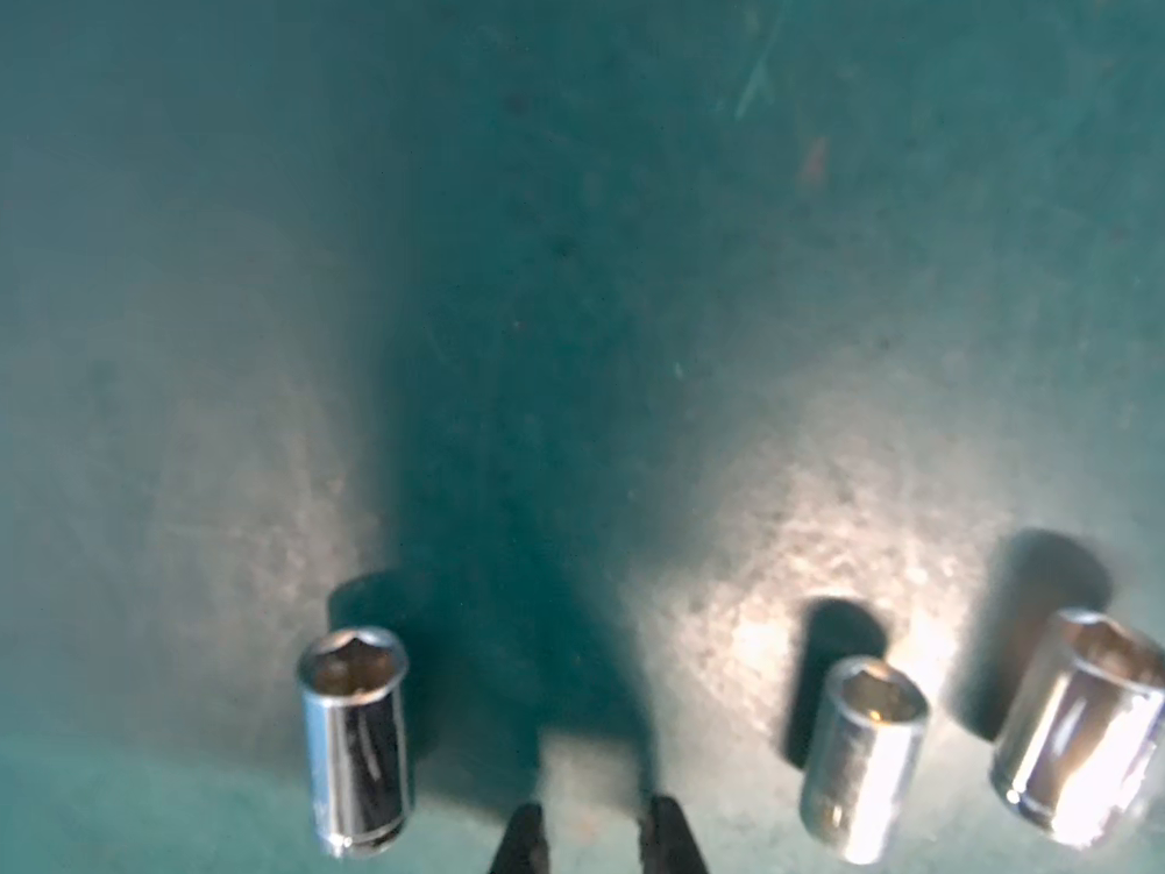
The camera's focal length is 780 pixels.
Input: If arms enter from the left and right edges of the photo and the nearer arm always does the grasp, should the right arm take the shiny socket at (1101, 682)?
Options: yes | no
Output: yes
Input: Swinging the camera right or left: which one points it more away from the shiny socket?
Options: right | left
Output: left
